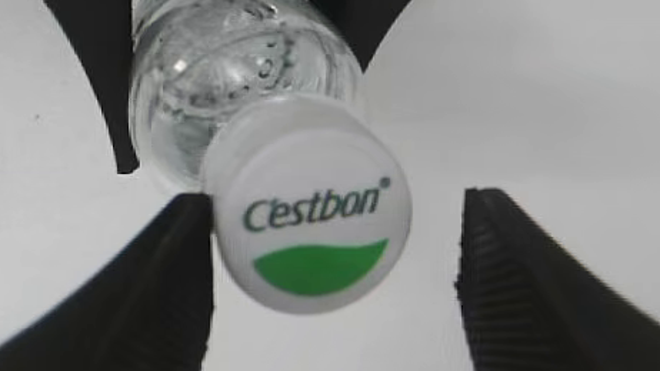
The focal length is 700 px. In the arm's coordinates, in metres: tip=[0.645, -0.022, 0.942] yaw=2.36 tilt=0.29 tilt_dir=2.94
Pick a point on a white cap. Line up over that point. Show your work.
White cap: pixel (312, 204)
Where the gripper would land: (342, 243)
Gap right in the image ~ -0.008 m
Gap up in the image ~ 0.014 m
Image right, in the arm's axes = (cos(yaw), sin(yaw)) = (cos(2.36), sin(2.36)) = (-0.710, 0.704)
Image up, in the arm's axes = (-sin(yaw), cos(yaw)) = (-0.704, -0.710)
Move = gap right * image right + gap up * image up = -0.008 * (-0.710, 0.704) + 0.014 * (-0.704, -0.710) = (-0.004, -0.016) m
New position = tip + move = (0.645, -0.022) + (-0.004, -0.016) = (0.641, -0.038) m
Length of the move = sqrt((-0.004)**2 + (-0.016)**2) = 0.016 m
Lined up before moving (within 0.02 m)? 0.016 < 0.02, so yes
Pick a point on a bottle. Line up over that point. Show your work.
Bottle: pixel (233, 86)
Where the gripper would land: (342, 243)
Gap right in the image ~ -0.014 m
Gap up in the image ~ 0.018 m
Image right, in the arm's axes = (cos(yaw), sin(yaw)) = (cos(2.36), sin(2.36)) = (-0.710, 0.704)
Image up, in the arm's axes = (-sin(yaw), cos(yaw)) = (-0.704, -0.710)
Move = gap right * image right + gap up * image up = -0.014 * (-0.710, 0.704) + 0.018 * (-0.704, -0.710) = (-0.003, -0.023) m
New position = tip + move = (0.645, -0.022) + (-0.003, -0.023) = (0.642, -0.045) m
Length of the move = sqrt((-0.003)**2 + (-0.023)**2) = 0.023 m
Lined up before moving (within 0.02 m)? 0.023 >= 0.02, so no
